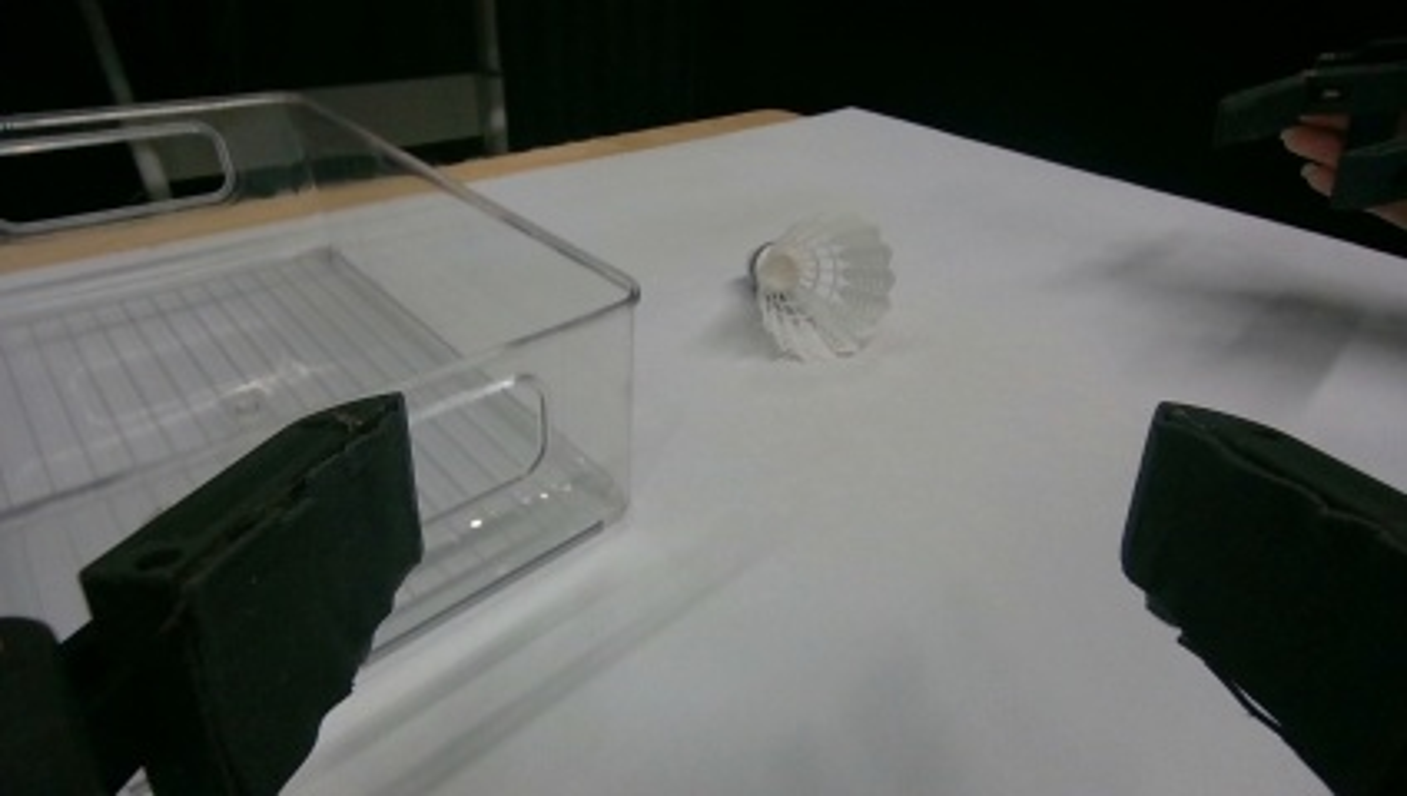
How wide does the white shuttlecock measure?
A. 16.9 cm
B. 6.0 cm
C. 11.9 cm
D. 8.5 cm
B
Estimate the distance from the camera to the white shuttlecock.
A. 48.0 cm
B. 105.9 cm
C. 32.3 cm
D. 71.3 cm
C
